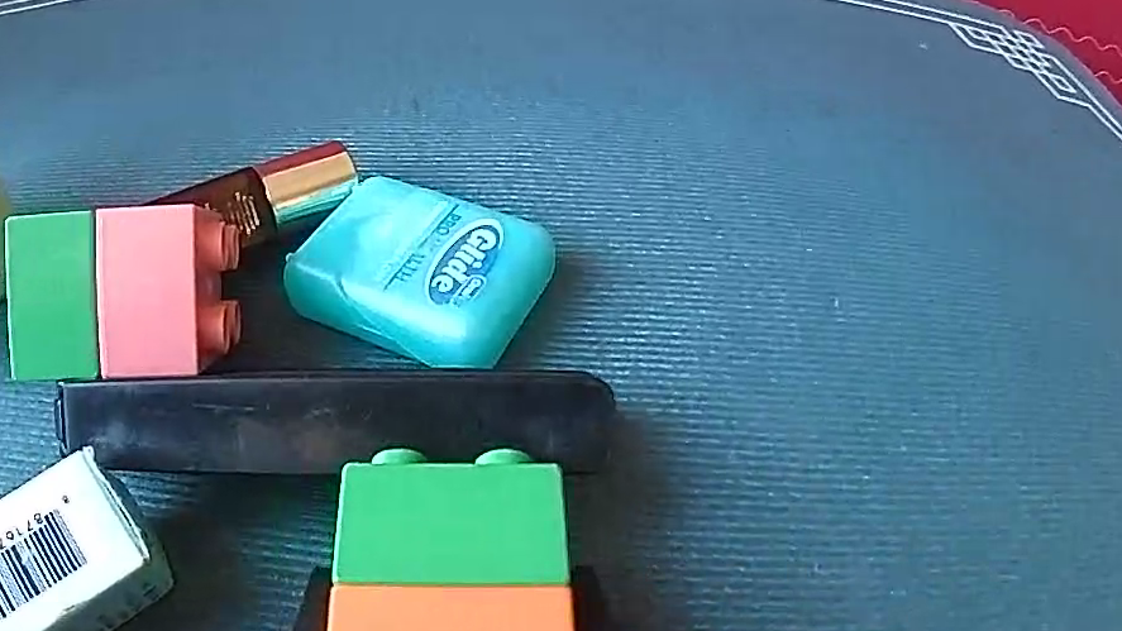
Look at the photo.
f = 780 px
Q: Cropping in from just one edge, from which edge, top or bottom, would the black bar @ (338,422) survive longer than the brown-gold tube @ (287,189)?
A: top
Q: Starting at the middle of the photo, does the path to the black bar @ (338,422) head away from or towards the left border?
A: towards
Q: Which way should the wrist camera pan, right or left, to bring the brown-gold tube @ (287,189) to the middle of the image?
A: left
